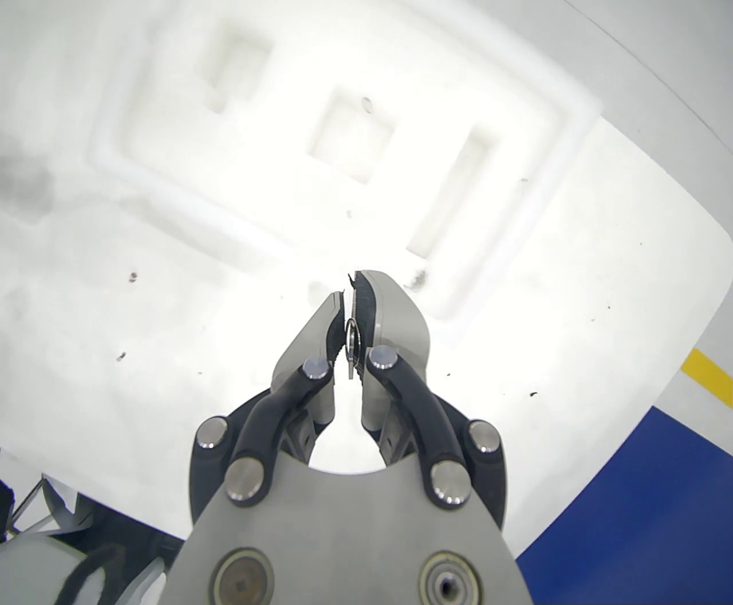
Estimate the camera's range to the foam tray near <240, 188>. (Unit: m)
The distance between the lens and the foam tray near <240, 188> is 0.193 m.
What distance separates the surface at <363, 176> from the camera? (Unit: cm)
The z-distance from the camera to the surface at <363, 176> is 19.9 cm.
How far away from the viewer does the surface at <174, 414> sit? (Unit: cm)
The surface at <174, 414> has a depth from the camera of 27.4 cm.
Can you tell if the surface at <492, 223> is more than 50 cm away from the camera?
No.
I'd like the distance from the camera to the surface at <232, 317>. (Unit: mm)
The depth of the surface at <232, 317> is 252 mm.
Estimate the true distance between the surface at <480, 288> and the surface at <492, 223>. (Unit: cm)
In the real scene, the surface at <480, 288> and the surface at <492, 223> are separated by 5.1 cm, point to point.
